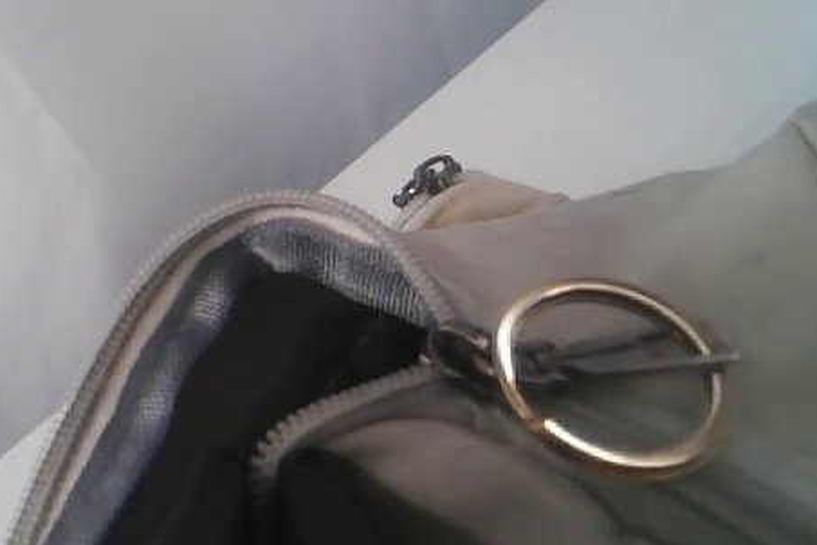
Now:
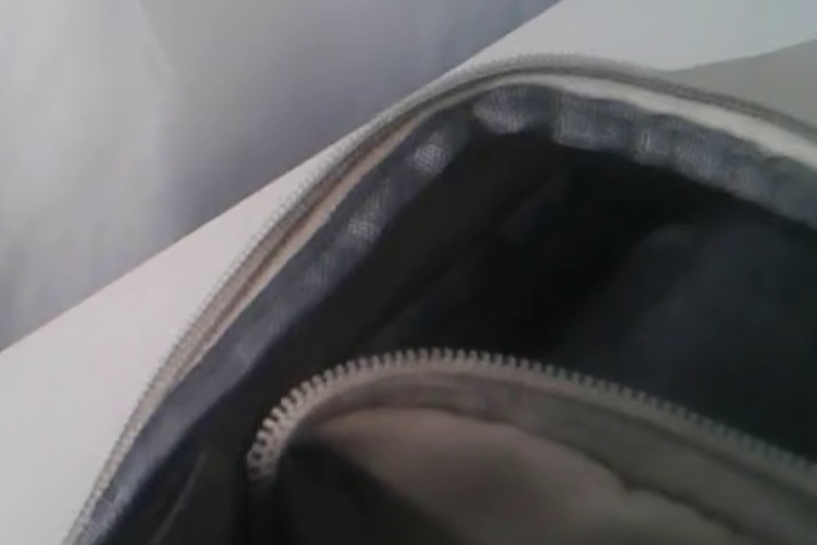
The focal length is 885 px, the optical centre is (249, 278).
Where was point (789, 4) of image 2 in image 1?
[714, 22]
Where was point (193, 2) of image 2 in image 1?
[109, 107]
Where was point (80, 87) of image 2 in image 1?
[4, 208]
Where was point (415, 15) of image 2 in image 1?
[342, 84]
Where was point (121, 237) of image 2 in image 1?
[73, 350]
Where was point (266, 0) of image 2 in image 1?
[184, 94]
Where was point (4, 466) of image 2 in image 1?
out of view
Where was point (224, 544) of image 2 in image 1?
on the gripper
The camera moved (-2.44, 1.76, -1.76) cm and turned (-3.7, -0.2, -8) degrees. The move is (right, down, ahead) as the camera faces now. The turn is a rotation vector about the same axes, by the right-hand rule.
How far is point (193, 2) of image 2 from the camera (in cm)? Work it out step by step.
Same point in image 1: (109, 107)
Lens distortion: small
With the camera's turn undone = (109, 107) rotated by (3.7, 0.2, 8) degrees = (140, 29)
Disparity in x = 140 − 193 = -53 px
Pixels from centre = 140 − 249 = -109 px
Depth = (focal length × move right − pixels from centre × move ahead) ÷ disparity = (885 × (-2.44) − (-109) × (-1.76)) ÷ (-53) = (-2159.4 − 191.84) ÷ (-53) = -2351.24 ÷ (-53) = 44.4 cm
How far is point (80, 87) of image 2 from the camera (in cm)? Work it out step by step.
Same point in image 1: (4, 208)
Lens distortion: small
With the camera's turn undone = (4, 208) rotated by (3.7, 0.2, 8) degrees = (21, 117)
Disparity in x = 21 − 80 = -59 px
Pixels from centre = 21 − 249 = -228 px
Depth = (focal length × move right − pixels from centre × move ahead) ÷ disparity = (885 × (-2.44) − (-228) × (-1.76)) ÷ (-59) = (-2159.4 − 401.28) ÷ (-59) = -2560.68 ÷ (-59) = 43.4 cm
